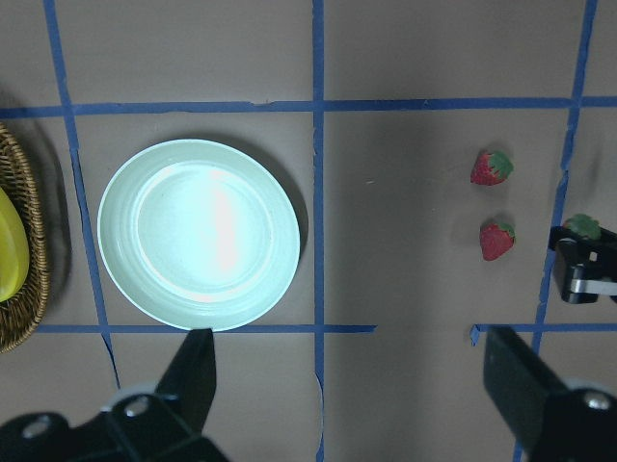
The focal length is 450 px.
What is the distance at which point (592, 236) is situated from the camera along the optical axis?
0.300 metres

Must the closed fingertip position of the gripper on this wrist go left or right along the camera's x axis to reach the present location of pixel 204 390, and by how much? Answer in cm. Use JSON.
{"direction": "left", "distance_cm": 4.4}

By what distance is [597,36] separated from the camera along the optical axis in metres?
0.395

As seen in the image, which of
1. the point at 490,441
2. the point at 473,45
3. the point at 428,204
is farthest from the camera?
the point at 490,441

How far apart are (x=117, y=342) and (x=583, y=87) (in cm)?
53.7

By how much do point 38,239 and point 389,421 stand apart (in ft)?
1.388

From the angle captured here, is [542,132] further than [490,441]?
No

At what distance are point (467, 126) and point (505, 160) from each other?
0.047 m

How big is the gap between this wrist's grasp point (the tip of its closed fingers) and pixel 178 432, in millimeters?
81

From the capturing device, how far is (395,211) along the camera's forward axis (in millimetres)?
448

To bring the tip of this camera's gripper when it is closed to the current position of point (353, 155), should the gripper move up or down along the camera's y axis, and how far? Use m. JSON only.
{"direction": "up", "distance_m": 0.109}

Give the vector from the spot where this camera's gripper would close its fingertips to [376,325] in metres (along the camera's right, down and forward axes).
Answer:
(0.054, 0.066, 0.329)

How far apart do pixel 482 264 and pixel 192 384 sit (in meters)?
0.400

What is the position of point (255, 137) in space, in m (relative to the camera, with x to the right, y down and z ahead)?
(-0.057, -0.087, 0.427)

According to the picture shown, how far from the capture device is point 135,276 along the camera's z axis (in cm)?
45.8

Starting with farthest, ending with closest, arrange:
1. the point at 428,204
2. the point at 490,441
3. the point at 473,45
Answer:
the point at 490,441 > the point at 428,204 > the point at 473,45

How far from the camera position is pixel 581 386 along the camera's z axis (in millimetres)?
506

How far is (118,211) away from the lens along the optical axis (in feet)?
1.432

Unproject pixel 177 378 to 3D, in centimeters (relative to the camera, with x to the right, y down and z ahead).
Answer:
(-3.5, 3.7, 11.3)

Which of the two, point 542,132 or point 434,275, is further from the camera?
point 434,275

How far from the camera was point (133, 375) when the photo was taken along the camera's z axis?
1.681ft

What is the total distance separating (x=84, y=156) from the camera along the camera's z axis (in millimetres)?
435

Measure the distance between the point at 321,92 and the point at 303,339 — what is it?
260 mm

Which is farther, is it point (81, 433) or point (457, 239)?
point (457, 239)

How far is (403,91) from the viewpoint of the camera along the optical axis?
16.23 inches

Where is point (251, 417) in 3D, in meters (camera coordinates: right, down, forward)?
(-0.076, 0.221, 0.529)

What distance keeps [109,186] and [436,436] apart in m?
0.455
